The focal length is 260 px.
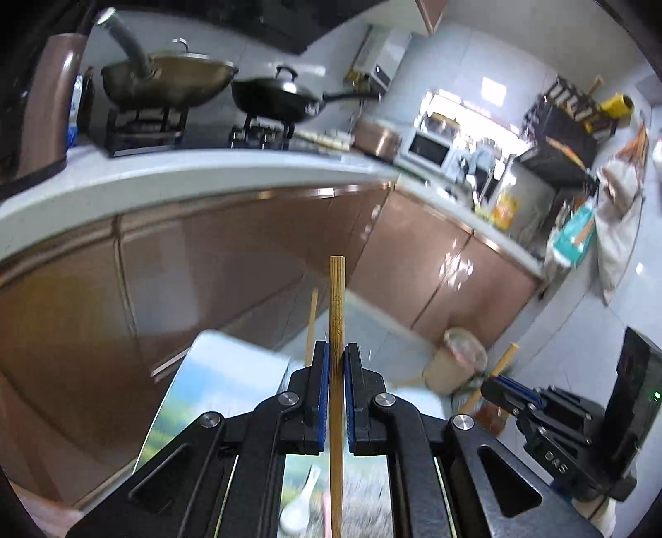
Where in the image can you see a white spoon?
(301,510)

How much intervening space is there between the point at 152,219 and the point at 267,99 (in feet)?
1.73

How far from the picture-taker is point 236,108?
2.587 feet

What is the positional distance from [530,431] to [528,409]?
0.85 inches

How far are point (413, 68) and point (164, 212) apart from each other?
1886 millimetres

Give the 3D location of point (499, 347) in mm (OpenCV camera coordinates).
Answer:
(840, 339, 1084)

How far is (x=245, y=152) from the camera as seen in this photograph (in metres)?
0.41

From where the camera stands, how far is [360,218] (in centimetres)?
105.1

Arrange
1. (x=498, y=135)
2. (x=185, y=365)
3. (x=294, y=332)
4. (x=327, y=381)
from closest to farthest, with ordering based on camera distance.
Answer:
(x=327, y=381)
(x=185, y=365)
(x=294, y=332)
(x=498, y=135)

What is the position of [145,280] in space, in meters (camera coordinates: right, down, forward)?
(-0.297, -0.002, 0.318)

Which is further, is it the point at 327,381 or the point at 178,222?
the point at 178,222

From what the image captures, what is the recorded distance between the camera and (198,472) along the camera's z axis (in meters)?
0.04

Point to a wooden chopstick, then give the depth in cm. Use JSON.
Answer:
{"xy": [338, 299], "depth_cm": 11.7}

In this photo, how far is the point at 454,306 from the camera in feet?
4.03

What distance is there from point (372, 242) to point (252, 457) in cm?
132.5

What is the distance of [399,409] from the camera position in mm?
71

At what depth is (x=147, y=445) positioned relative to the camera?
25.5 centimetres

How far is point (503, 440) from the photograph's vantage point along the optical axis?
73.8cm

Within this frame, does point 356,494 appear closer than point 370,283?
Yes
